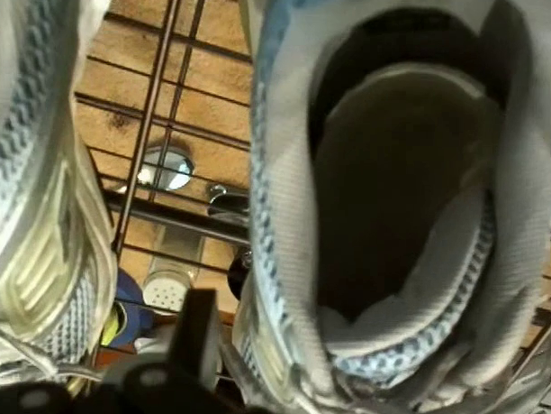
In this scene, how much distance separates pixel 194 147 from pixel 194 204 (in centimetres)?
5.7

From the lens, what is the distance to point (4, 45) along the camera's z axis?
5.30 inches

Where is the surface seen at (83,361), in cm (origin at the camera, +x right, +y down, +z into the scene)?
(-7.4, 6.0, 25.1)

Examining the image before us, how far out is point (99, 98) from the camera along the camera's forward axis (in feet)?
1.755

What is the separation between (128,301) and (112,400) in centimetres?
55.2

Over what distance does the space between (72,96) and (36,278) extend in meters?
0.054

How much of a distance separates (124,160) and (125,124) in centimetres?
3.5

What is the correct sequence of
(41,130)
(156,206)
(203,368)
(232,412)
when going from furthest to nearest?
(156,206) > (41,130) > (203,368) > (232,412)

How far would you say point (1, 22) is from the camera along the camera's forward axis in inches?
5.26

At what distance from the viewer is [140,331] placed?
683mm

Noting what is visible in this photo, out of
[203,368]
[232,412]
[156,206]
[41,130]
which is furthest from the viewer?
[156,206]

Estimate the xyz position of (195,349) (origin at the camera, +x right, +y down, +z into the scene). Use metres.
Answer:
(-0.016, 0.028, 0.127)

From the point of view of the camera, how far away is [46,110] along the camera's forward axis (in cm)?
15.0

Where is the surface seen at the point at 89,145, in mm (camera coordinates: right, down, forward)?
(-161, -53, 572)

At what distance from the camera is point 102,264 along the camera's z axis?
0.785 ft

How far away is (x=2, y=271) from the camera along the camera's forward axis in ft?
0.536

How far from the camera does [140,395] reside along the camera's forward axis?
109 mm

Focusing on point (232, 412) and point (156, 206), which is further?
point (156, 206)

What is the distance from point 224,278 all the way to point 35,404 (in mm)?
546

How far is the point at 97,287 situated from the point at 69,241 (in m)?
0.046

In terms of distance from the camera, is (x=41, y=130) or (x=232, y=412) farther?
(x=41, y=130)

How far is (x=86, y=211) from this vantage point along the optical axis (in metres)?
0.209
